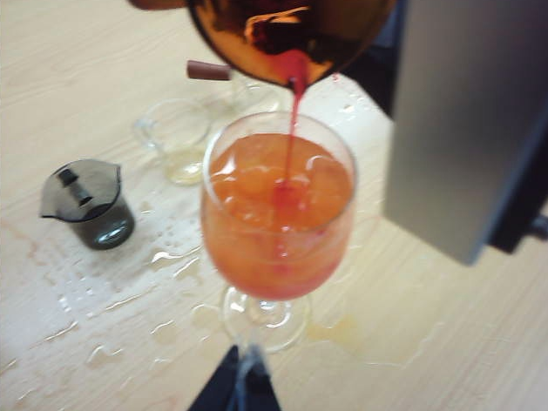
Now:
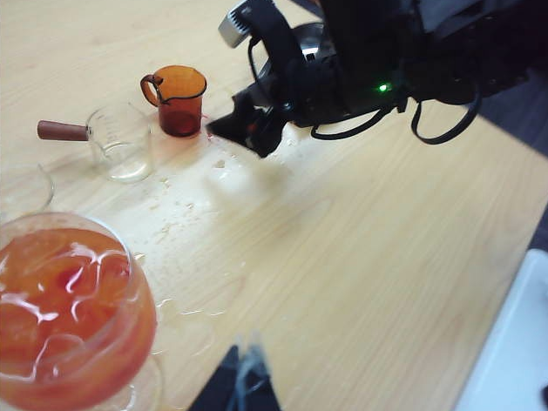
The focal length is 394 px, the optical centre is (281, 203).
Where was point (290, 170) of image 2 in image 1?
hidden
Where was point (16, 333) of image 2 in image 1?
[254, 217]
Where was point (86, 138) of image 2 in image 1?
[229, 78]
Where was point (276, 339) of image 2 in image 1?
[415, 275]
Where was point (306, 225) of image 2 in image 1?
hidden
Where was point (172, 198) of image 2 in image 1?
hidden
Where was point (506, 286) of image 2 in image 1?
out of view
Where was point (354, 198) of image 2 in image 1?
hidden
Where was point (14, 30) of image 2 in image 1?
out of view
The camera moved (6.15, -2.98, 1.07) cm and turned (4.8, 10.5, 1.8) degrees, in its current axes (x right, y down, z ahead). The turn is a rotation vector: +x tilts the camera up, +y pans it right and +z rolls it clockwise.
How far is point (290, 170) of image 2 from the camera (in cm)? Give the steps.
Same point in image 1: hidden, so can't triangulate
Depth by eye ≈ 48.4 cm
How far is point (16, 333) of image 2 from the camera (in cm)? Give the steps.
Same point in image 1: (254, 217)
Lens distortion: small
Without the rotation = (254, 217) rotated by (-4.8, -10.5, -1.8) degrees = (180, 253)
Disparity in x = 180 − 16 = 164 px
Pixels from centre = 180 − 281 = -101 px
Depth = (focal length × move right − pixels from centre × move ahead) ÷ disparity = (394 × 6.15 − (-101) × 1.07) ÷ 164 = (2423.1 − (-108.07)) ÷ 164 = 2531.17 ÷ 164 = 15.4 cm
